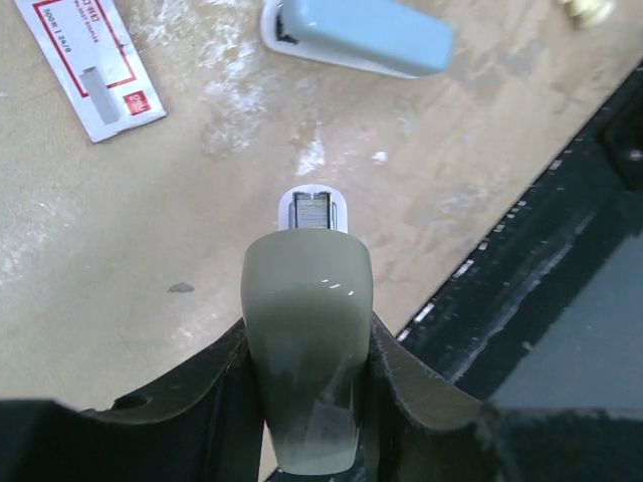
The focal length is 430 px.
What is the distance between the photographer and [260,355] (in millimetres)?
100

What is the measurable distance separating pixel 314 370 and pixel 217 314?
0.603ft

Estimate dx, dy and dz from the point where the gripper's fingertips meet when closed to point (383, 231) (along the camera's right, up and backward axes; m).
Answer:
(0.045, 0.032, -0.149)

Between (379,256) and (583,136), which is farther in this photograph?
(583,136)

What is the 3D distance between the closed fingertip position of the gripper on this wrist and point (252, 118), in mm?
146

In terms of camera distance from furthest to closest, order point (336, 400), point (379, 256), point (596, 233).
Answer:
point (596, 233) > point (379, 256) > point (336, 400)

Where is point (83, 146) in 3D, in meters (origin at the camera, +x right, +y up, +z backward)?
(-0.122, 0.049, -0.225)

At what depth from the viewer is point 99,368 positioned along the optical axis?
25.2cm

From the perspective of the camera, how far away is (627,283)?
0.391 metres

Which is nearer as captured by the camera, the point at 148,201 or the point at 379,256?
the point at 148,201

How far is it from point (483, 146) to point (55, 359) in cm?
30.7

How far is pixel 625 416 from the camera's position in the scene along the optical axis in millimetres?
32

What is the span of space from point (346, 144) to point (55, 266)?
17.9 cm

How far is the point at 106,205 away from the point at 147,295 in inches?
2.18

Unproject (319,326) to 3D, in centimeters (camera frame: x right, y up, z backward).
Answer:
(0.0, -1.8, -8.9)

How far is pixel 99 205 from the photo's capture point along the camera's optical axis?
0.767 ft

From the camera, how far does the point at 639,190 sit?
36.6 cm

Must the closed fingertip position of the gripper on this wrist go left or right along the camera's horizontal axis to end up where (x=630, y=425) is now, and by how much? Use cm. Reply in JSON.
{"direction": "right", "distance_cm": 2.6}

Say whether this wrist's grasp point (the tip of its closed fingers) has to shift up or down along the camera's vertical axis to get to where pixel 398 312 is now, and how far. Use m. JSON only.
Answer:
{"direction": "down", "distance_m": 0.027}

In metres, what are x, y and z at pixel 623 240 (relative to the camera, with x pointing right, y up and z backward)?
(0.273, 0.001, -0.376)

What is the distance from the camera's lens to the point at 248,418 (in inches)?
3.18

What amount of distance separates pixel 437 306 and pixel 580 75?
8.41 inches

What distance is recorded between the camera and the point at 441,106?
0.293m

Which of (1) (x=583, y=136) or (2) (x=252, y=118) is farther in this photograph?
(1) (x=583, y=136)

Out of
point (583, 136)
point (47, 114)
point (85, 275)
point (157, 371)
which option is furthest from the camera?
point (583, 136)

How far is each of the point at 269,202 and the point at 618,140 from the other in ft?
0.960

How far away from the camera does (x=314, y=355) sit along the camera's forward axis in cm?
9.4
